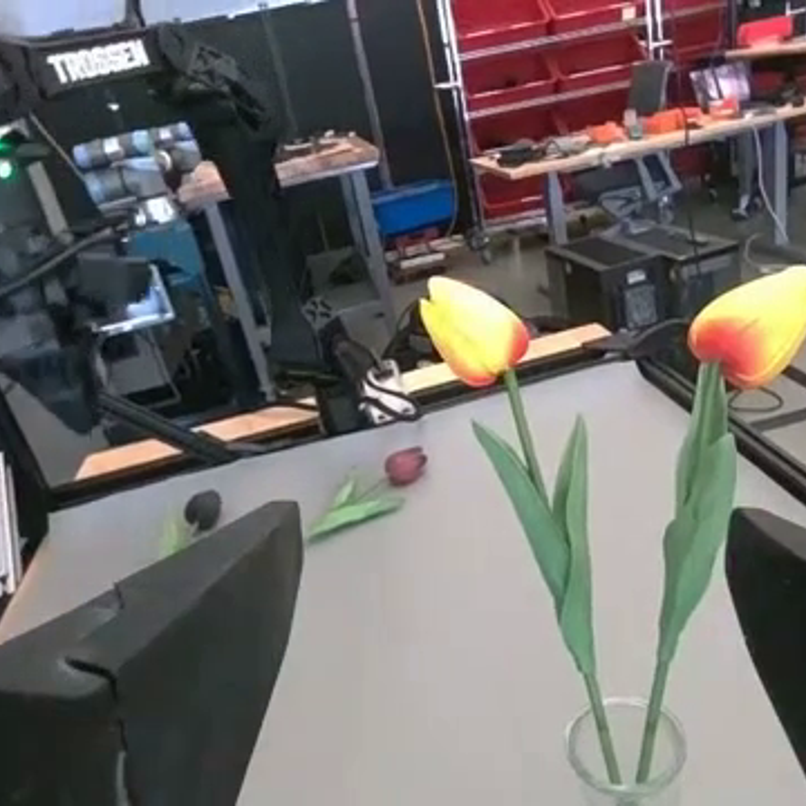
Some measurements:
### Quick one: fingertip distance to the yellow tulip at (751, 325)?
~6.0 inches.

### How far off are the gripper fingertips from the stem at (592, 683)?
~8.4 inches.

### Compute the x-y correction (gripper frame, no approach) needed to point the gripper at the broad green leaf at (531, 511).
Right 0.8 inches and down 3.3 inches.

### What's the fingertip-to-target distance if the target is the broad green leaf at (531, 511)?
~7.1 inches.

